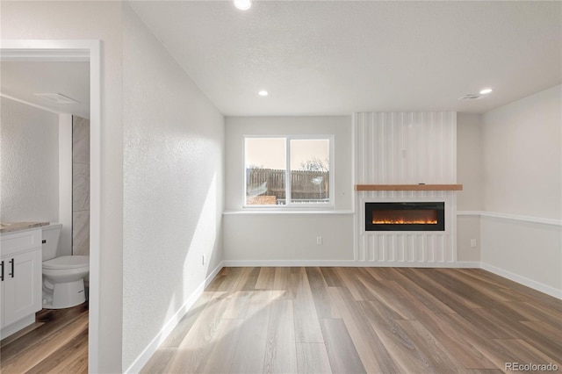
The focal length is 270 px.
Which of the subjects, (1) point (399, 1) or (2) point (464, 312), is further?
(2) point (464, 312)

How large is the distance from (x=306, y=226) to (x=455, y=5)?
11.0 feet

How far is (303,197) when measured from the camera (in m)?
4.75

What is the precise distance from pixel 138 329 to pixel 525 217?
4641mm

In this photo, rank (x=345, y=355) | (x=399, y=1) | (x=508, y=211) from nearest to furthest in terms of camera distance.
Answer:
(x=399, y=1) → (x=345, y=355) → (x=508, y=211)

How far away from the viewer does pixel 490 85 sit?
3.19 metres

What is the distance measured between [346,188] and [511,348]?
2.93 metres

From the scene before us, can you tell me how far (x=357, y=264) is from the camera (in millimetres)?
4410

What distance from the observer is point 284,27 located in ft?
6.59

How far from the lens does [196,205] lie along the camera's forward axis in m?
3.08

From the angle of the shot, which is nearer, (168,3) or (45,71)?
(168,3)

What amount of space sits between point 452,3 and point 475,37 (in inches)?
22.6

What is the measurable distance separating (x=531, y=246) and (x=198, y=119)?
456 cm

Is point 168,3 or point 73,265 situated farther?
point 73,265

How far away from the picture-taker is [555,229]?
10.5ft

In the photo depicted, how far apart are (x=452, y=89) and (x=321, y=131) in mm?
1985

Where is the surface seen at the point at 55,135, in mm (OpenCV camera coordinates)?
(-2823, -644, 3338)

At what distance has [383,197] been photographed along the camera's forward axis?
4.42m

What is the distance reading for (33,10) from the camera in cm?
165

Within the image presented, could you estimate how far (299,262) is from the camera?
4.44 metres

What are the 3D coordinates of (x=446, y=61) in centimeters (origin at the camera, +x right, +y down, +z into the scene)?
(159, -121, 255)

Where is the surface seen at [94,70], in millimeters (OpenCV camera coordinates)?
(-1147, -715, 1637)

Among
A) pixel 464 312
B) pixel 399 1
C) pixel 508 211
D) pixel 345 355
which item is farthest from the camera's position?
pixel 508 211
